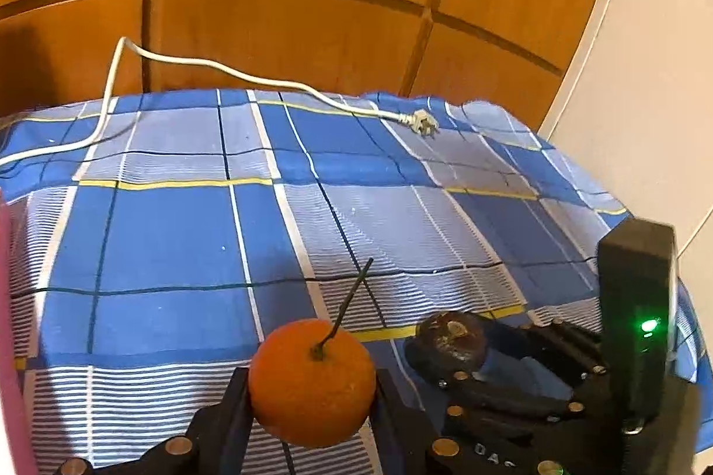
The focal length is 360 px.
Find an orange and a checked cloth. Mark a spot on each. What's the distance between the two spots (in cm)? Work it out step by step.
Orange: pixel (312, 383), depth: about 9.7 cm
Checked cloth: pixel (173, 250), depth: about 22.2 cm
Offset in the image plane: about 10.2 cm
Depth offset = 22.2 - 9.7 = 12.5 cm
Total distance = sqrt(offset in the image plane^2 + depth offset^2) = sqrt(10.2^2 + 12.5^2) = 16.1 cm
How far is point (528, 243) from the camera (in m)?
0.32
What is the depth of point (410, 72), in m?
0.47
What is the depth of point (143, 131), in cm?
31.1
